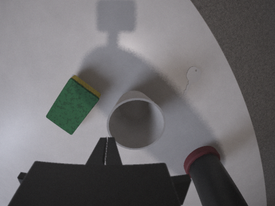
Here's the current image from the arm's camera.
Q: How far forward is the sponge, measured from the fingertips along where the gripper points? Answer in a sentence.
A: In the pointing direction, the distance still to close between the jaws and the sponge is 14.3 cm.
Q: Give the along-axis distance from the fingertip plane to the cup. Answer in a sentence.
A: In the pointing direction, the distance still to close between the jaws and the cup is 16.0 cm.
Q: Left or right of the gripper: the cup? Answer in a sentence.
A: Relative to the end effector, the cup falls on the right.
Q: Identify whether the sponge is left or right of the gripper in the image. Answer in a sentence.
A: Aligning the TCP with the sponge requires a shift to the left.
